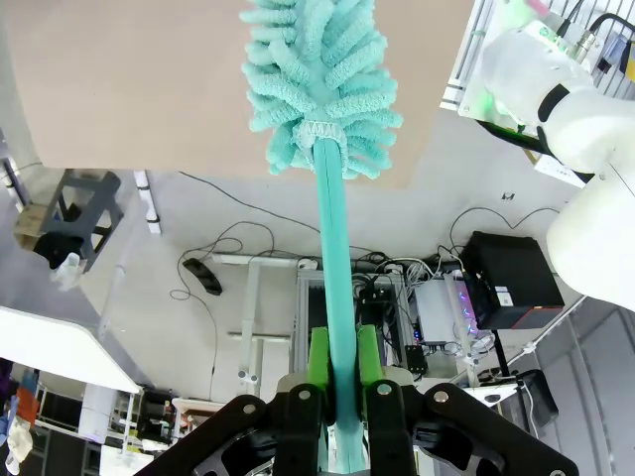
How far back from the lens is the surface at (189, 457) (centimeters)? 8 cm.
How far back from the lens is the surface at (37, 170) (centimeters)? 151 cm.
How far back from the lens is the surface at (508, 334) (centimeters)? 269 cm.
